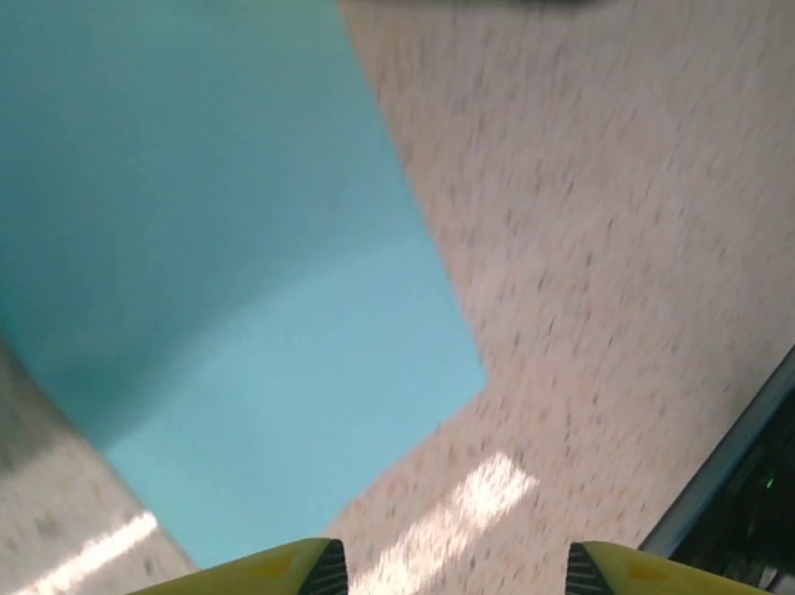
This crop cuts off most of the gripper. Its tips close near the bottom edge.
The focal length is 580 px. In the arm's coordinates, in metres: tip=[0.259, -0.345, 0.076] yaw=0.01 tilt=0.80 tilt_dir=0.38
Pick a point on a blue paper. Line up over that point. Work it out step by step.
Blue paper: pixel (209, 270)
Going straight down, the gripper lands at: (267, 452)
Gap right in the picture ≈ -0.011 m
Gap up in the picture ≈ 0.045 m
Picture right, in the arm's axes = (cos(yaw), sin(yaw)) = (cos(0.01), sin(0.01)) = (1.000, 0.010)
Picture up, in the arm's axes = (-sin(yaw), cos(yaw)) = (-0.010, 1.000)
Move = gap right × picture right + gap up × picture up = -0.011 × (1.000, 0.010) + 0.045 × (-0.010, 1.000) = (-0.011, 0.045) m
Target = tip + move = (0.259, -0.345) + (-0.011, 0.045) = (0.248, -0.300) m
Length of the move = √((-0.011)² + 0.045²) = 0.046 m
Lined up before moving (within 0.02 m)? 0.046 ≥ 0.02, so no
